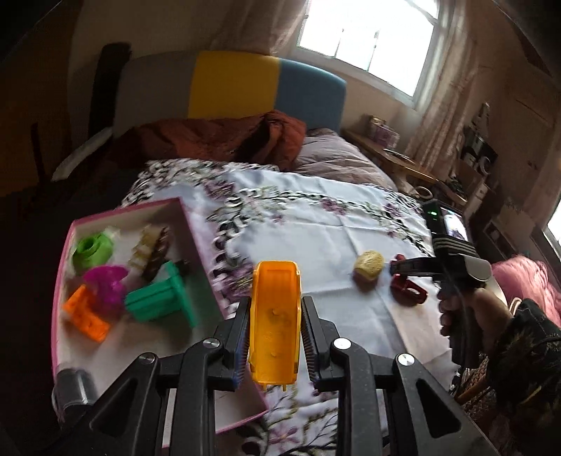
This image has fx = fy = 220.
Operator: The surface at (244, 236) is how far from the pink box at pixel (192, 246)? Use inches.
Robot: 3.3 inches
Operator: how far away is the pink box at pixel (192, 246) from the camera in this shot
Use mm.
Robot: 251 millimetres
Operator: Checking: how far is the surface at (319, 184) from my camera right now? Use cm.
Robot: 50.5 centimetres
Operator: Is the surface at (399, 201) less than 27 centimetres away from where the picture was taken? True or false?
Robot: false
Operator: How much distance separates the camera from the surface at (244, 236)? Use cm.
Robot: 31.2 centimetres
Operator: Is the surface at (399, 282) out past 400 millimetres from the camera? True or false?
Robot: false
